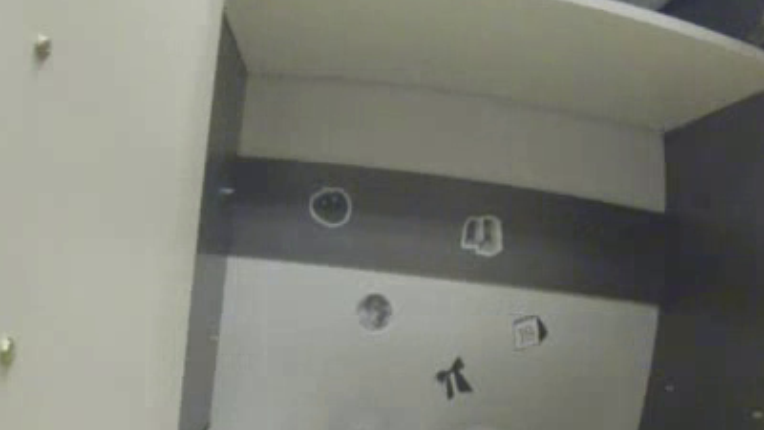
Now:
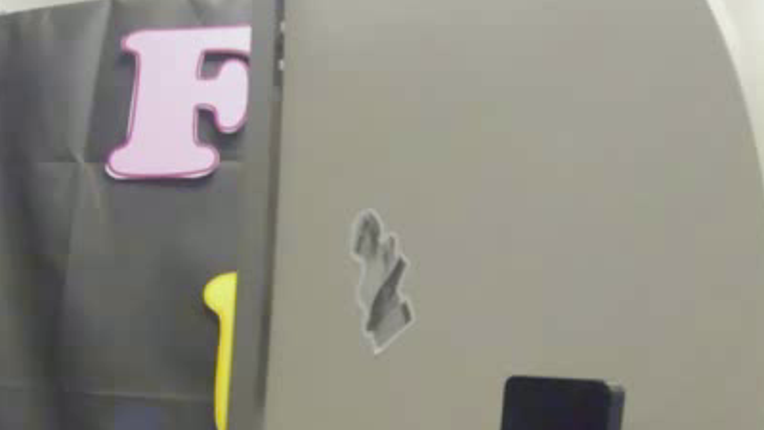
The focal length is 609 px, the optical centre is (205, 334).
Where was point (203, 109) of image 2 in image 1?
hidden
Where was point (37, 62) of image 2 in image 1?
out of view
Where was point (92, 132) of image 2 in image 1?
hidden
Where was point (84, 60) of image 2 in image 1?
out of view
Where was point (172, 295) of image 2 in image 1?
hidden
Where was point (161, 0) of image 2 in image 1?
out of view
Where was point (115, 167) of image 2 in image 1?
hidden
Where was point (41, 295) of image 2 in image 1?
out of view
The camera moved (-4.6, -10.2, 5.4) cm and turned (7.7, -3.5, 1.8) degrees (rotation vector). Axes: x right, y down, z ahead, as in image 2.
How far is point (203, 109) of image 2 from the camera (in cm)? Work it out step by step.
Same point in image 1: hidden, so can't triangulate
Depth: about 95.3 cm
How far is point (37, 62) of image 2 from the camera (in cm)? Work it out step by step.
Same point in image 1: out of view, so can't triangulate
Depth: about 103.6 cm
